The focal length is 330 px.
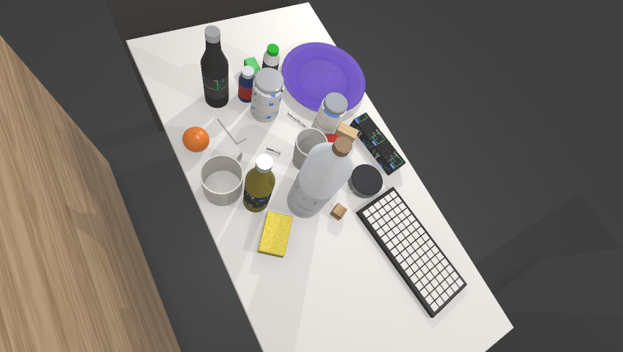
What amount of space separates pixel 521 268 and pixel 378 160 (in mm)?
1201

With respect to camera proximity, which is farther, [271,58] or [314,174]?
[271,58]

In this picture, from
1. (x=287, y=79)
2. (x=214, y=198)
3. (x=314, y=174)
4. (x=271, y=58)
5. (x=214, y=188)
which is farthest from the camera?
(x=287, y=79)

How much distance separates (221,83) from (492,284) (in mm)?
1490

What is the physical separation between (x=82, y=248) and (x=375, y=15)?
196.9 centimetres

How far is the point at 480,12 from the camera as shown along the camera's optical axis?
226.0 centimetres

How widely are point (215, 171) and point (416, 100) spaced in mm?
1398

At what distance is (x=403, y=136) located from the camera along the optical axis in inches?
67.82

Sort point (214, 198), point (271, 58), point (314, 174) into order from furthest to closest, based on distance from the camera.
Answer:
point (271, 58)
point (214, 198)
point (314, 174)

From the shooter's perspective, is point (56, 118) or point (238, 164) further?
point (56, 118)

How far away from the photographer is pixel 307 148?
32.86 inches

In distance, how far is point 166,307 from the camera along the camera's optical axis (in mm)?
1198

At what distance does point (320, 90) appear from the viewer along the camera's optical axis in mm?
937

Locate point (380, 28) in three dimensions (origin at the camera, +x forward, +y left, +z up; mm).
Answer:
(1982, -421, 897)

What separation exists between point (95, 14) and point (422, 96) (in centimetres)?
172.7

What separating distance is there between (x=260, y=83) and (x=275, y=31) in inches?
13.28

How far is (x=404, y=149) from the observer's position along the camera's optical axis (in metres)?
1.69

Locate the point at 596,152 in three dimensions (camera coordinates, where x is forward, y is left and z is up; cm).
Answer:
(200.9, -175.3, 14.7)

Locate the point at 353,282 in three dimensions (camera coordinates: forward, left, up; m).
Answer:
(0.762, -0.098, -0.249)

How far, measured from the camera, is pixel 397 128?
1732mm

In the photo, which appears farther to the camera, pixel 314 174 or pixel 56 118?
pixel 56 118

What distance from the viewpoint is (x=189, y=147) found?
75.2 cm

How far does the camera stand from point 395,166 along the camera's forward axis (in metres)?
0.86
